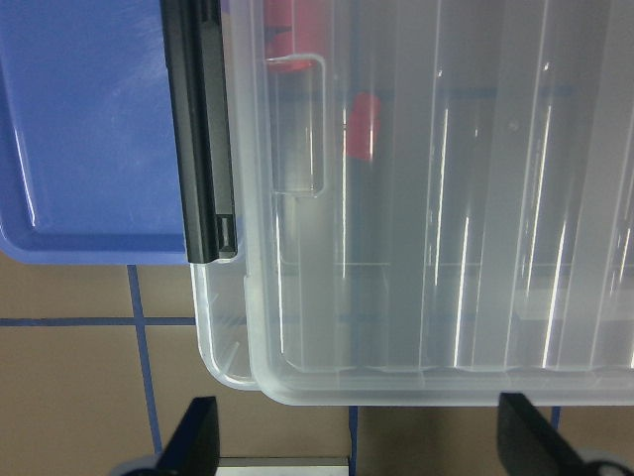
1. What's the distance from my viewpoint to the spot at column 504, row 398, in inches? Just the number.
5.5
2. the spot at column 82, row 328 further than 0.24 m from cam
Yes
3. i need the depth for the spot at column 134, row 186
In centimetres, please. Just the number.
45.8
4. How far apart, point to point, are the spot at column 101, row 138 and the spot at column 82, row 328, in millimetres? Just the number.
214
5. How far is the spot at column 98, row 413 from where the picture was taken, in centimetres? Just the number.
54.5
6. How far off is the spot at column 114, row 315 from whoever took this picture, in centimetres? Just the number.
50.5
